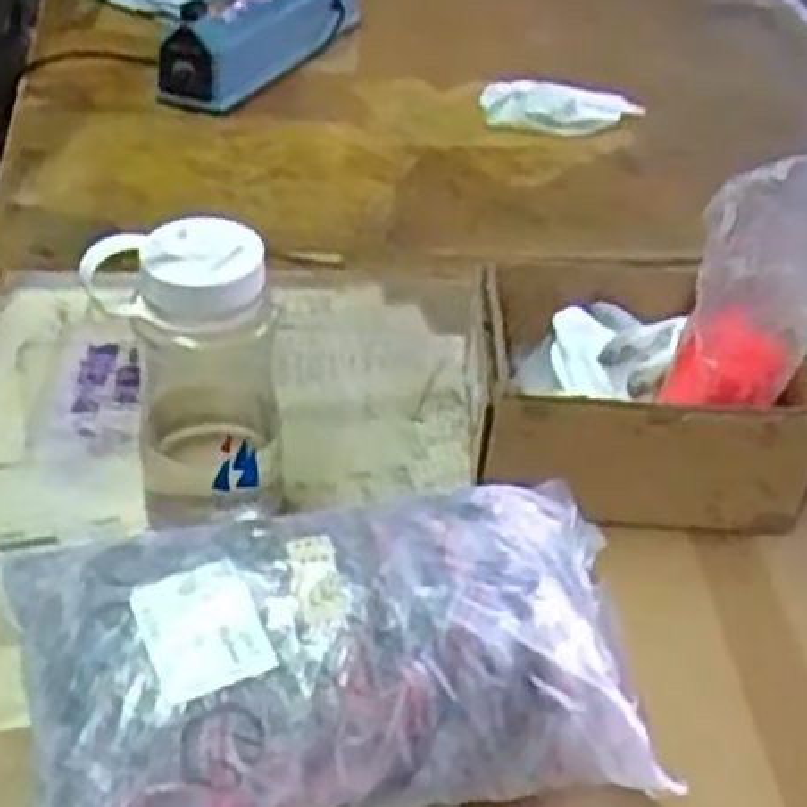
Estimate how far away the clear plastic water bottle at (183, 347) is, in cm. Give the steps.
Endpoints: (163, 223), (212, 517)
Physical size: about 17.1 cm
Size in pixels = sqrt((212 - 163)^2 + (517 - 223)^2) = 298 px
Focal length: about 1250 px
Depth = focal length * physical size / size in pixels = 1250 * 17.1 / 298 = 71.7 cm
